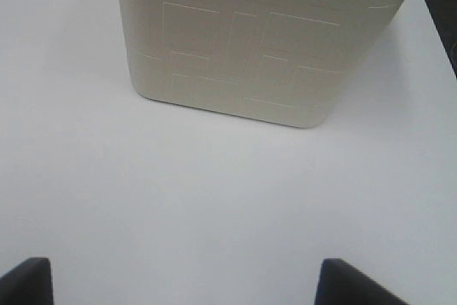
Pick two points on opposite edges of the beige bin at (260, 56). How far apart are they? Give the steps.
Real size ≈ 18.0 cm
Edge pixels: (127, 58), (363, 58)
Apparent size = 363 - 127 = 236 px
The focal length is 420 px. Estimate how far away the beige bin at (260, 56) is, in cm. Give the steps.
Depth = focal length · real size / apparent size = 420 · 18.0 / 236 = 32.0 cm
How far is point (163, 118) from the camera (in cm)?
38.5
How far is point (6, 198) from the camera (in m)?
0.323
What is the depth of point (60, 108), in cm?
38.2
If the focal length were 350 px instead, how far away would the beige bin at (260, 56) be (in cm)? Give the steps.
Depth = focal length · real size / apparent size = 350 · 18.0 / 236 = 26.7 cm
